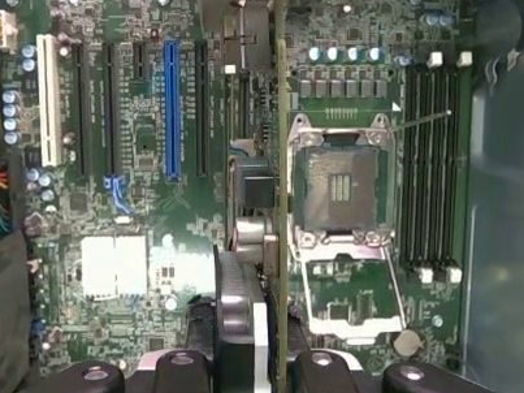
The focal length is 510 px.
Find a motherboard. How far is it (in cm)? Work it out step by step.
Pixel: (134, 112)
Opposite edges: (27, 183), (465, 155)
Span in pixels = sqrt((465 - 27)^2 + (183 - 155)^2) = 439 px
True span: about 30.4 cm
Distance from the camera = focal length * true span / span in pixels = 510 * 30.4 / 439 = 35.3 cm
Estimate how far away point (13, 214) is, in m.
0.333
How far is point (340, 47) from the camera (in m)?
0.347
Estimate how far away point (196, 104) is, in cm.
34.7
